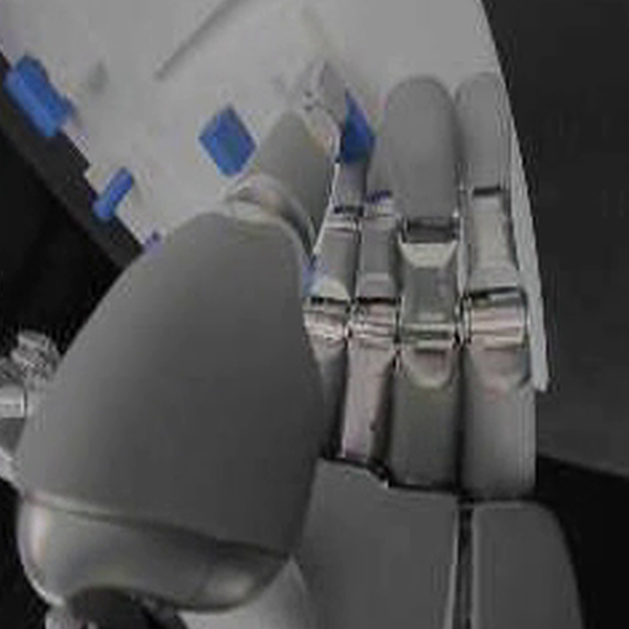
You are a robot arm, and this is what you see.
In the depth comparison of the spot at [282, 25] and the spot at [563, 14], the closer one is the spot at [563, 14].
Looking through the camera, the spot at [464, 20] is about 0.093 m away.
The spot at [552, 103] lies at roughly 0.099 m from the camera.
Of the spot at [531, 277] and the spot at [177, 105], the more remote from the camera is the spot at [177, 105].
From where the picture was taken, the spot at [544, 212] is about 0.129 m away.
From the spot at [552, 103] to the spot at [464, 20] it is 0.037 m.
